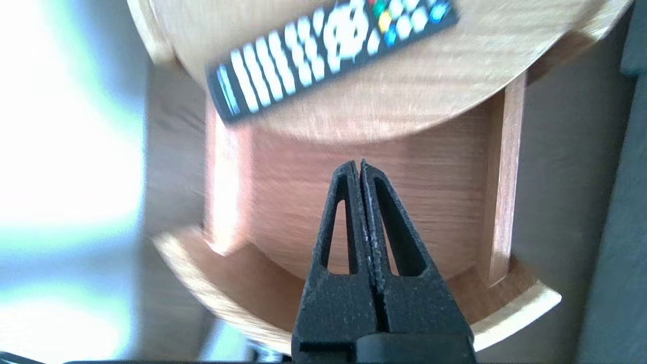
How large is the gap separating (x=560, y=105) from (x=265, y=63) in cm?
68.3

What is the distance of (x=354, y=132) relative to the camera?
24.9 cm

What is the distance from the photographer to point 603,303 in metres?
0.59

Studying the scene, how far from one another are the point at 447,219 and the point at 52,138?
853 mm

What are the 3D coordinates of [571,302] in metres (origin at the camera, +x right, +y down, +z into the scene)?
(0.524, 0.250, 0.686)

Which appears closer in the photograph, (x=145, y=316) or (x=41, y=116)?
(x=41, y=116)

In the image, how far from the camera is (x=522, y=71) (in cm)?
21.6

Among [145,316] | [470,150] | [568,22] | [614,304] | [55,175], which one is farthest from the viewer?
[145,316]

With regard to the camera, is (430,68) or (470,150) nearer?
(430,68)

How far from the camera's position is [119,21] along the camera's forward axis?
32.99 inches

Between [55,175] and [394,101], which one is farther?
[55,175]

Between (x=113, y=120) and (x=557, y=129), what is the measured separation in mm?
1063

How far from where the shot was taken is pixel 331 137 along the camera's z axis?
0.25m

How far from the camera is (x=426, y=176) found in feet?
1.08

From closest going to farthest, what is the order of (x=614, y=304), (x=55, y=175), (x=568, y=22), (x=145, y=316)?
1. (x=568, y=22)
2. (x=614, y=304)
3. (x=55, y=175)
4. (x=145, y=316)

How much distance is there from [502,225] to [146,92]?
3.253 ft

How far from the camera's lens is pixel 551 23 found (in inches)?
8.26

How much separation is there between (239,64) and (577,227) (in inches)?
29.50

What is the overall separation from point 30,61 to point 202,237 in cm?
66.2

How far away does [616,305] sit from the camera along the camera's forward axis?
55.2 cm

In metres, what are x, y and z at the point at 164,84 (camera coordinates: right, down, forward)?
(-0.453, -0.282, 0.917)

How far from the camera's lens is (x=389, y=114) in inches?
9.52

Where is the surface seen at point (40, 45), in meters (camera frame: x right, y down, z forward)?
(-0.595, -0.289, 0.679)
